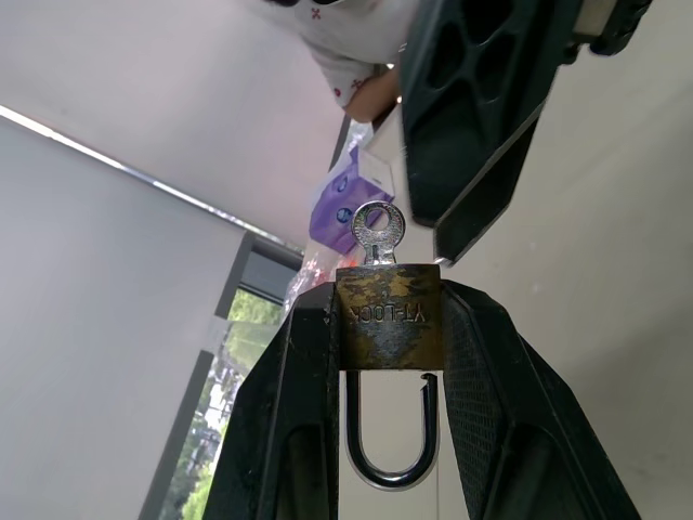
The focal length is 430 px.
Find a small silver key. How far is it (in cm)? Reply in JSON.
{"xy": [376, 232], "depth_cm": 10.2}
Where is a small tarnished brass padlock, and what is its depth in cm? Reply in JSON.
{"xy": [388, 322], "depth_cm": 9.3}
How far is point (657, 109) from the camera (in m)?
0.24
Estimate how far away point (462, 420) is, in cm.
7.7
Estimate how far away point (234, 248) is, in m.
1.06
